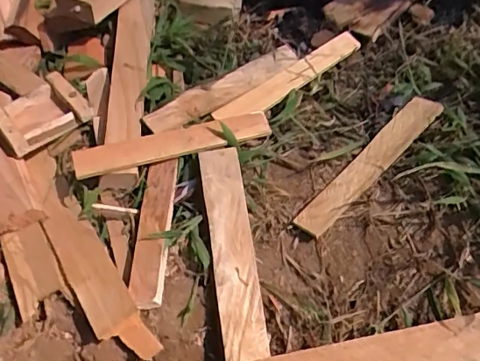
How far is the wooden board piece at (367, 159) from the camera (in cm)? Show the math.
Edge pixels: (432, 101), (304, 231)
True span ≈ 25.0 cm
Span in pixels = √((432 − 304)² + (231 − 101)²) = 182 px
Focal length ≈ 510 px
Depth = focal length × true span ÷ span in pixels = 510 × 25.0 ÷ 182 = 70.1 cm
